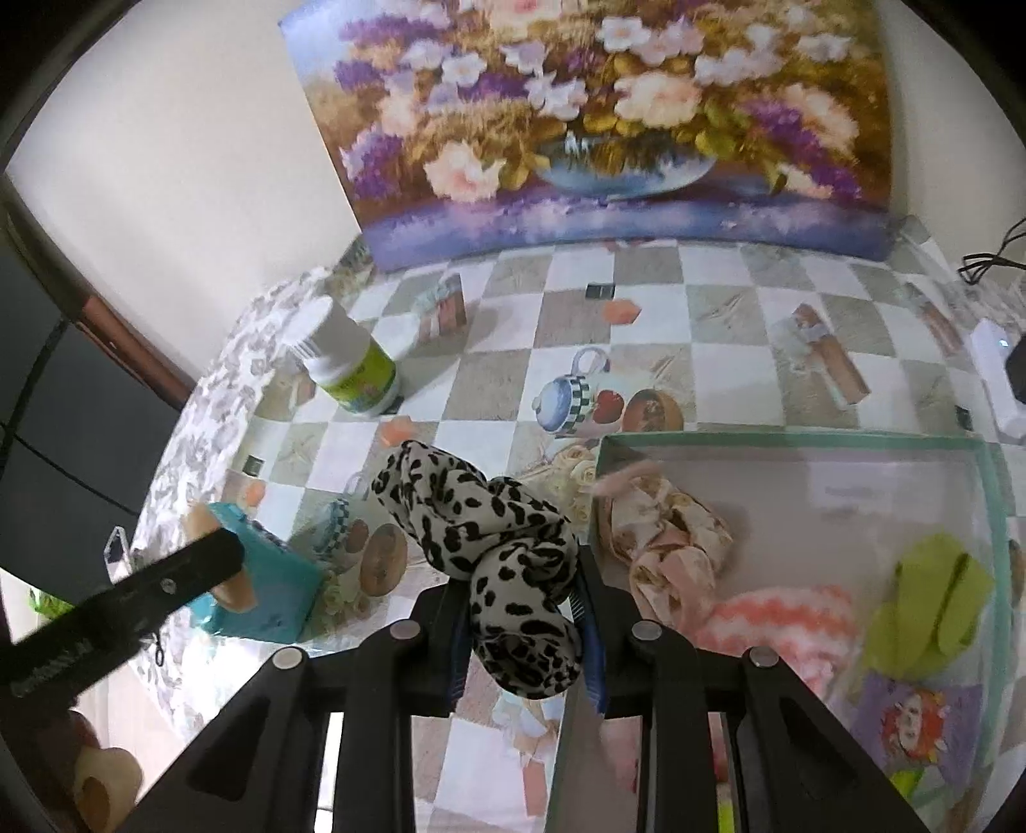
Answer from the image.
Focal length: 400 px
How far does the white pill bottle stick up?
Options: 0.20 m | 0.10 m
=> 0.10 m
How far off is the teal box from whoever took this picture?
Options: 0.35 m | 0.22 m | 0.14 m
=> 0.22 m
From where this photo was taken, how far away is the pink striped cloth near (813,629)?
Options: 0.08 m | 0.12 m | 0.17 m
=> 0.12 m
